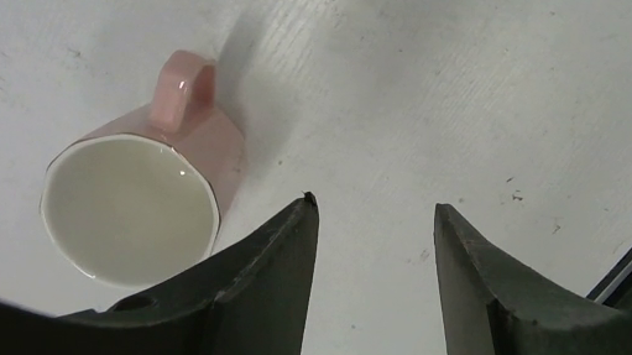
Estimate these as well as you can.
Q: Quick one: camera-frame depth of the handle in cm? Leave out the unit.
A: 22.1
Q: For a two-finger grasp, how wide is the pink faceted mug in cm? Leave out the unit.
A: 7.4
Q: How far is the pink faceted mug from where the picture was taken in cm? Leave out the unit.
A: 23.4
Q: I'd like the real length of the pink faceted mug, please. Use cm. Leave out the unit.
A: 11.3
